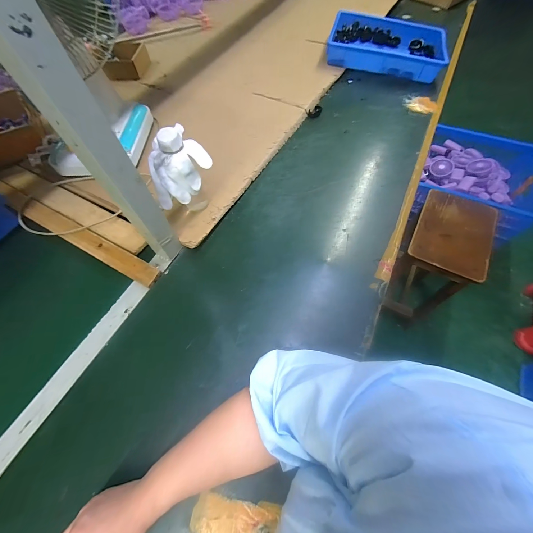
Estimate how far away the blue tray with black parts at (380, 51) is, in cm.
78.7
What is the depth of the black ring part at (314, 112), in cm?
71.3
